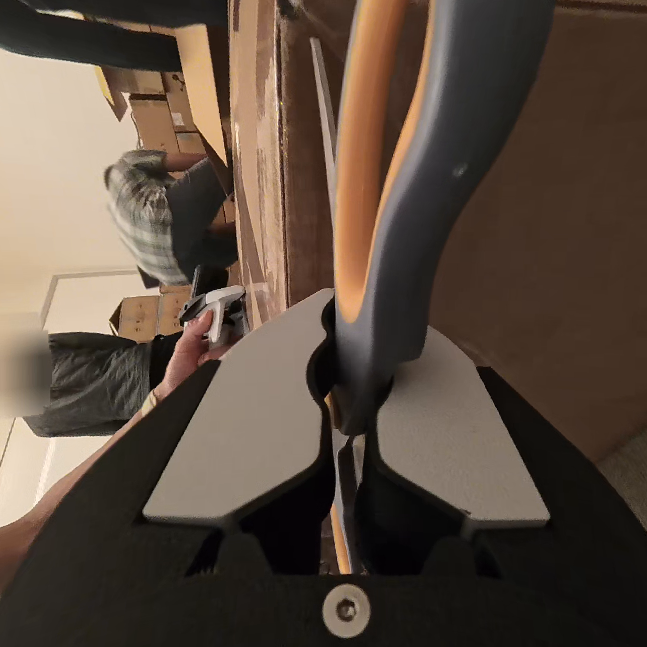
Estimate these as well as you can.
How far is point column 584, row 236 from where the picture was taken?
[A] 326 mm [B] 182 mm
B
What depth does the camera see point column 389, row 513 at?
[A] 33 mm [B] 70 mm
B
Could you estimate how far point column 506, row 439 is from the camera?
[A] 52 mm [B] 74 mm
B
